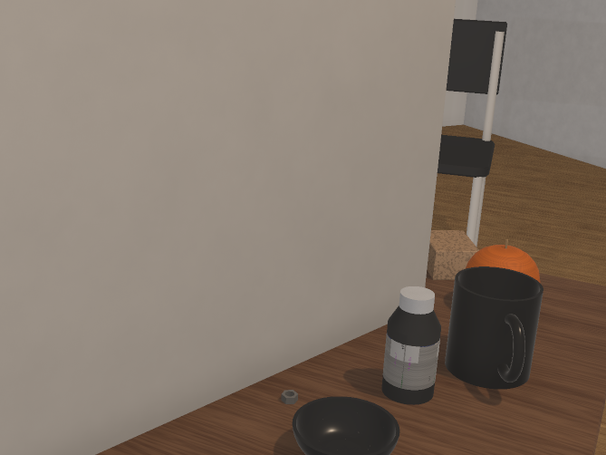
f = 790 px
Check whether the mug @ (493, 326) lies at a greater depth than the box @ (448, 253). (Y/N)
Answer:
N
Check whether pixel (209, 302) lies at a greater depth than pixel (426, 53). (Y/N)
Answer:
N
Check whether pixel (472, 233) lies at a greater depth than pixel (428, 309). (Y/N)
Answer:
Y
Check whether the bottle @ (411, 348) lies at a greater depth than pixel (393, 267). (Y/N)
Answer:
N
Tell me how far into the scene the nut @ (289, 397) sits, measured from the camera. (in centimetres)
Answer:
about 68.9 cm
how far away is pixel (539, 385) from the camera in this shot
(in centimetres)
Answer:
about 74.4 cm
How far away does pixel (389, 392) sit from the point where this was shot? (in centimetres)
Answer:
about 70.7 cm
Give an estimate of the distance between the bottle @ (411, 348) and the mug @ (493, 326). (in centimetres)
Answer:
about 8.5 cm
